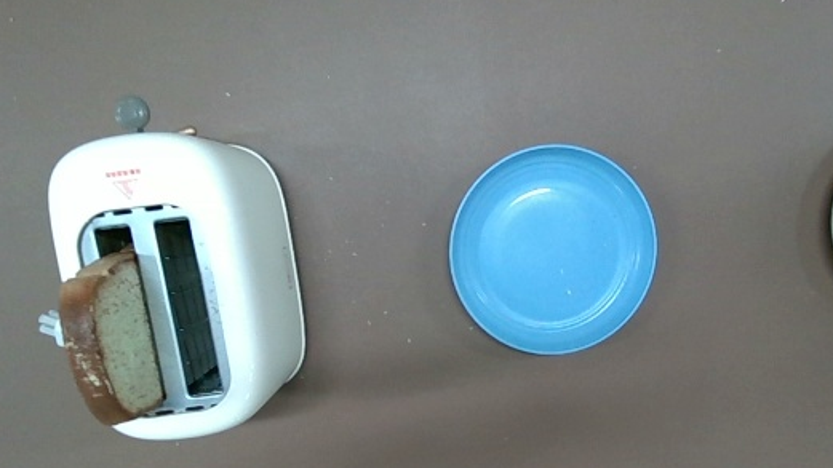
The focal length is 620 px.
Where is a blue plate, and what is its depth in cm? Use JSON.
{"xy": [554, 229], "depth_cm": 60.2}
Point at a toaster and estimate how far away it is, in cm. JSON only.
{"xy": [195, 205], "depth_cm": 43.1}
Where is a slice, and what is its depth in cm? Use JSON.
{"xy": [103, 313], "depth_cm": 38.4}
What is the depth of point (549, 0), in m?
0.57
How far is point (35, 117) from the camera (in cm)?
56.5
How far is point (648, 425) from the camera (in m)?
0.65
